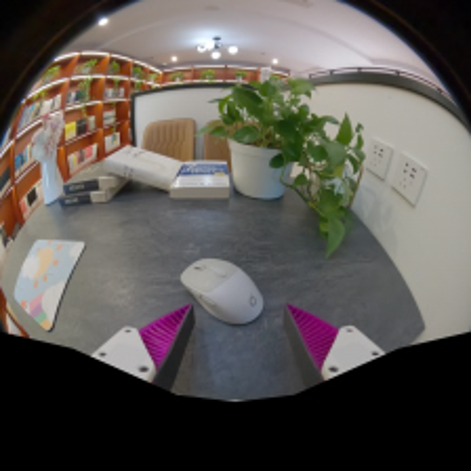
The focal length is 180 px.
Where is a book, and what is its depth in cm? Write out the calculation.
Position in the image: (202, 179)
Edges: (175, 179), (228, 179)
Size in the image = 228 - 175 = 53 px
True size ≈ 13.1 cm
Depth = focal length * true size / size in the image = 180 * 13.1 / 53 = 44.5 cm
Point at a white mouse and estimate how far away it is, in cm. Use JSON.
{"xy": [226, 291], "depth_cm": 18.7}
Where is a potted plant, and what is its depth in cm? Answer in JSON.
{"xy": [268, 127], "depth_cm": 28.1}
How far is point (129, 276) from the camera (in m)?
0.231
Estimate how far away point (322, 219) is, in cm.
34.0
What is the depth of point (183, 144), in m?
1.138
